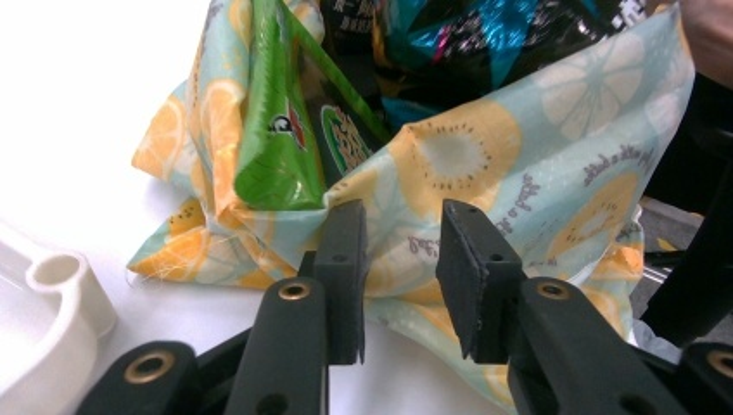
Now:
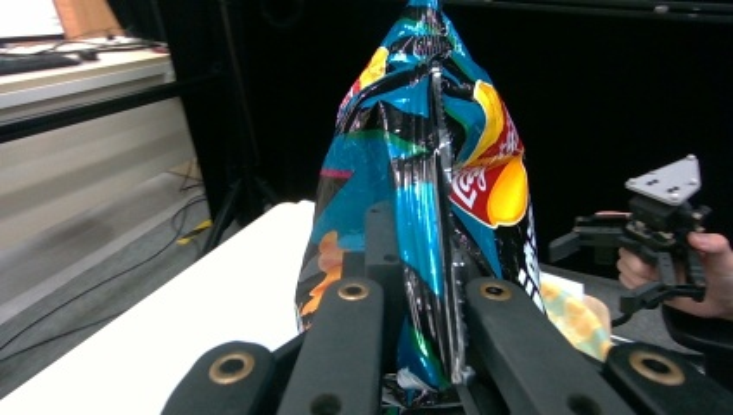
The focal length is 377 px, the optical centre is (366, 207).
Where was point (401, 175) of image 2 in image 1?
moved
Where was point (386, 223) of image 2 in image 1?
moved
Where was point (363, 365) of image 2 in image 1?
on the gripper
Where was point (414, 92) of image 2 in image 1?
moved
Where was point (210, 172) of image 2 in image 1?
out of view
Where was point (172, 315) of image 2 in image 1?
out of view
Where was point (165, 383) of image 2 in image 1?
out of view
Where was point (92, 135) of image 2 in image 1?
out of view
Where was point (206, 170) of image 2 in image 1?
out of view
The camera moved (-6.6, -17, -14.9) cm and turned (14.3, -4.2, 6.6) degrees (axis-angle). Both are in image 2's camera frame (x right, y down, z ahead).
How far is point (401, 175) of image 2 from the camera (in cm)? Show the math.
Match in image 1: it moved, so can't triangulate
Depth: about 8.8 cm
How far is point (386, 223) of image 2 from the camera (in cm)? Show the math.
Match in image 1: it moved, so can't triangulate
Depth: about 9.3 cm
